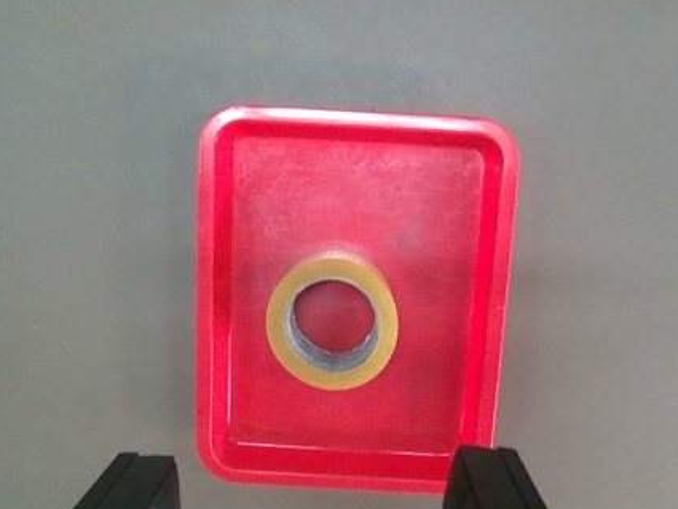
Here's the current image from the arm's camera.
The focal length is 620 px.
- Tell me the distance from the camera to the tape at [332, 321].
1) 56.0 cm 2) 29.5 cm
- 1)
- What depth does the camera see the red tray at [211, 297] at?
1) 184.0 cm 2) 99.2 cm 3) 28.8 cm 4) 53.5 cm
- 4)
- What distance is point [575, 265] from the camera at?
1) 92.0 cm 2) 156.4 cm 3) 31.8 cm 4) 54.1 cm
- 4)
- Can you estimate how far point [461, 361] is from the tape at [332, 321]?
1) 12.3 cm 2) 17.6 cm
- 1)
- Could you estimate how far point [35, 321] is from the camera?
1) 57.4 cm 2) 108.7 cm 3) 30.3 cm 4) 205.9 cm
- 1)
